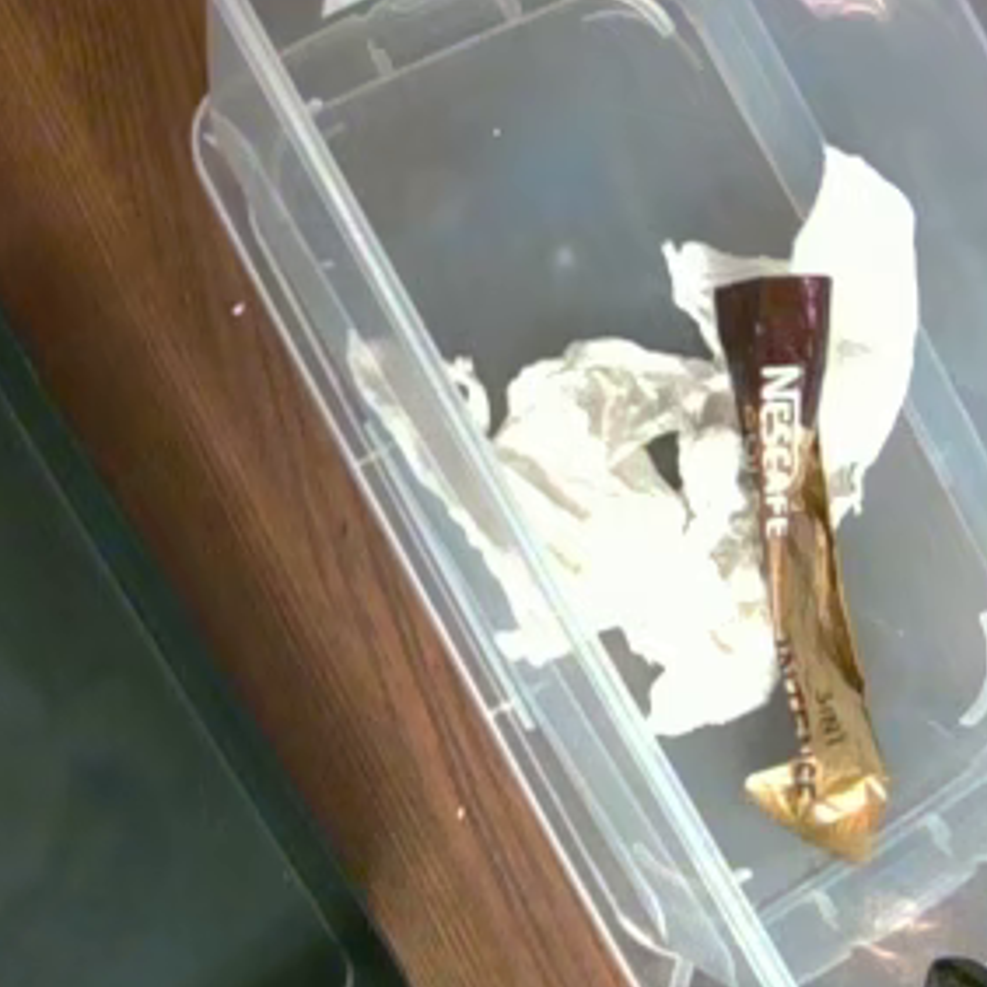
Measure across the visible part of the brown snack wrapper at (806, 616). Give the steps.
Physical size ≈ 16.9 cm
Endpoints: (784, 276), (821, 846)
Size in pixels = √((821 − 784)² + (846 − 276)²) = 571 px
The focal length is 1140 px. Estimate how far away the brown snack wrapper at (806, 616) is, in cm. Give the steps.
Depth = focal length × physical size ÷ size in pixels = 1140 × 16.9 ÷ 571 = 33.7 cm
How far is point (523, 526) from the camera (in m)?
0.261
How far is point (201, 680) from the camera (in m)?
0.326
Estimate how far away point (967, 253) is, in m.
0.339
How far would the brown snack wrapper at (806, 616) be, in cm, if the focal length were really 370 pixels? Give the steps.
Depth = focal length × physical size ÷ size in pixels = 370 × 16.9 ÷ 571 = 11.0 cm
